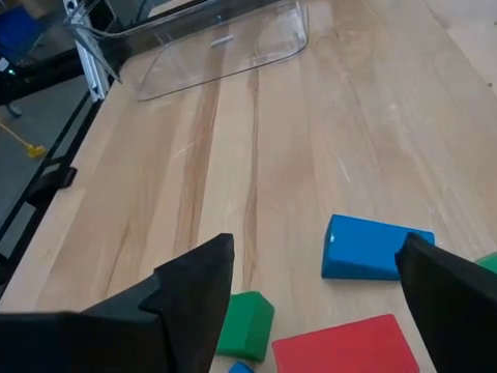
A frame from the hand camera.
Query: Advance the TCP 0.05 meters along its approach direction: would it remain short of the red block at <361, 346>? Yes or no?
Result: no
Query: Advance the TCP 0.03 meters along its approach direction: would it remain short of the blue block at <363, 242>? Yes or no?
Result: yes
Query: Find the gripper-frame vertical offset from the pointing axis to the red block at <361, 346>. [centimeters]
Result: The up/down offset of the red block at <361, 346> from the tool axis, in the tool frame, is 7.1 centimeters down.
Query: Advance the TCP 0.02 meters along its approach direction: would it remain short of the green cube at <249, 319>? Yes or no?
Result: yes
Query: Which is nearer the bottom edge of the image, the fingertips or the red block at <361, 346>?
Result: The red block at <361, 346> is closer to the bottom edge than the fingertips.
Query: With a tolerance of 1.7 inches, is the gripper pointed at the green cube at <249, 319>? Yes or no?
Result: no
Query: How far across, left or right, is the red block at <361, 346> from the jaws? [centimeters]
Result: About 2.5 centimeters to the right.
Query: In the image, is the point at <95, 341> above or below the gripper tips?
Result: In the image, the point at <95, 341> is below the gripper tips.
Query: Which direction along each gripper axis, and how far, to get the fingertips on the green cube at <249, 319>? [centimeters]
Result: In the end effector's frame, the offset from the fingertips to the green cube at <249, 319> is 3.1 centimeters to the left, 6.9 centimeters down and 4.3 centimeters forward.
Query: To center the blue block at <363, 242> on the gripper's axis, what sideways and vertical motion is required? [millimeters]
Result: Move 32 millimeters to the right and 38 millimeters down.
